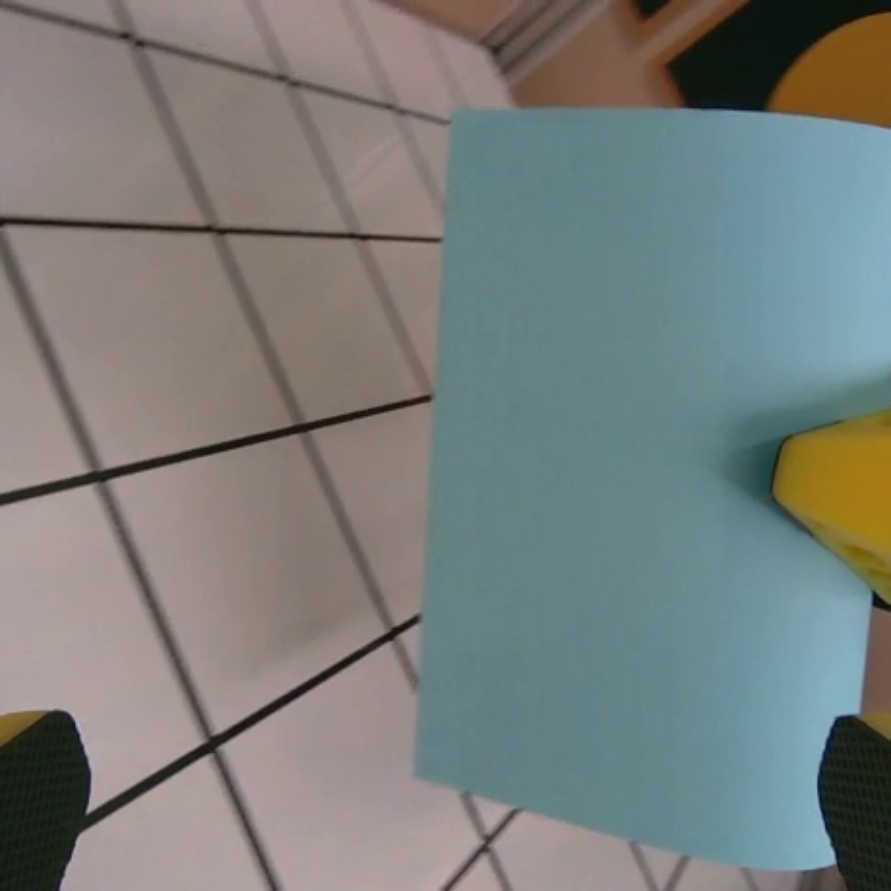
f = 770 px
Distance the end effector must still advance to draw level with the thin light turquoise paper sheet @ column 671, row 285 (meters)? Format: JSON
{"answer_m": 0.119}

